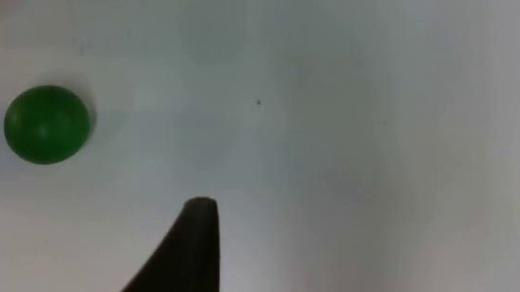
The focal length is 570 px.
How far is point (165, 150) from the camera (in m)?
0.346
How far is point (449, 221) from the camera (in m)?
0.337
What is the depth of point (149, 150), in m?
0.346
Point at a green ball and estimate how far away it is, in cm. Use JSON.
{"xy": [47, 120], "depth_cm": 31.3}
